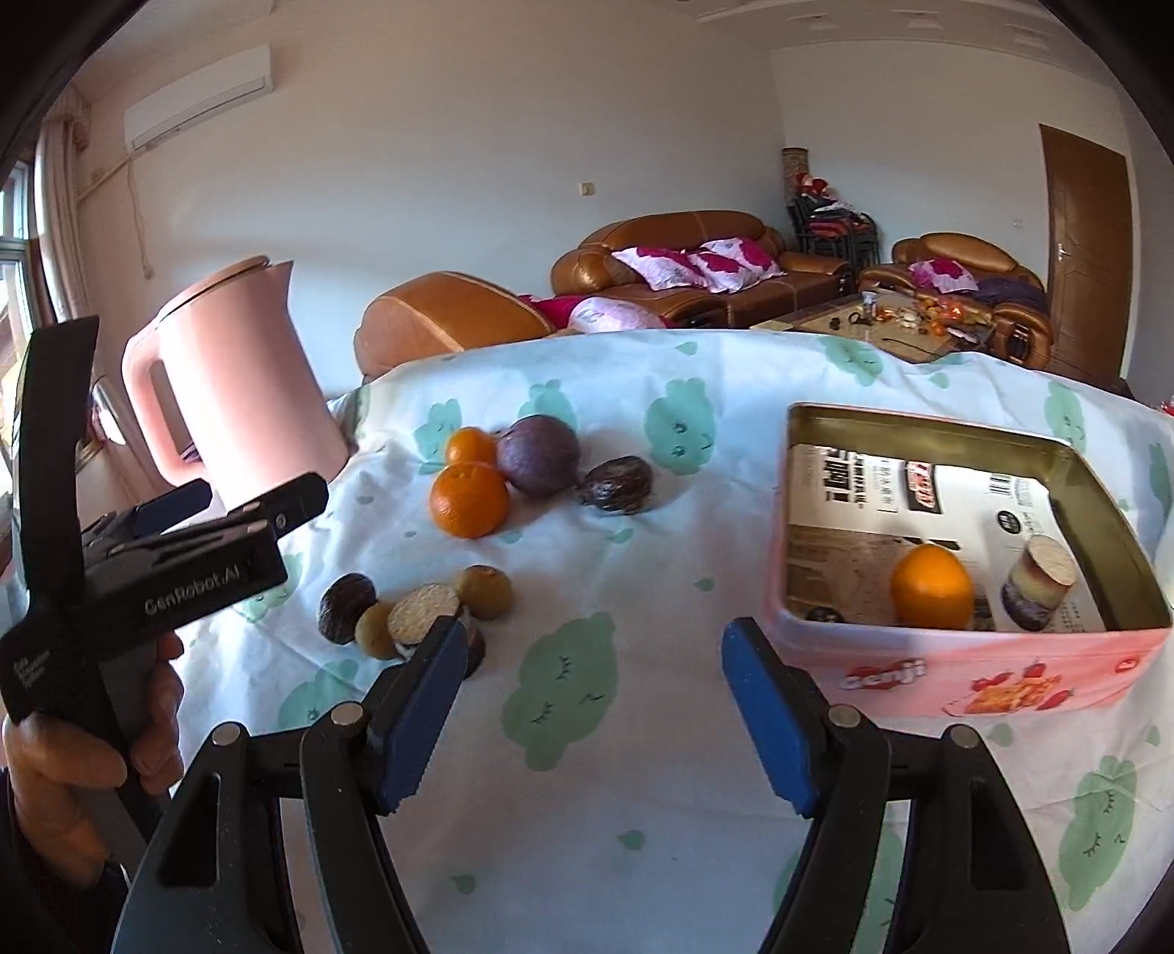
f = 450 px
Compute the depth of the dark passion fruit located at (615, 485) in camera coordinates.
Options: 375 millimetres | 602 millimetres | 234 millimetres
Answer: 234 millimetres
Could you tell me the width of the dark passion fruit located at (615, 485)?
Options: 22 millimetres | 41 millimetres
Answer: 41 millimetres
distance from camera to the large purple fruit located at (538, 456)?
Options: 117 millimetres | 245 millimetres
Answer: 245 millimetres
I'd like the distance from the camera to the pink tin box.
Options: 208 millimetres | 103 millimetres
Answer: 103 millimetres
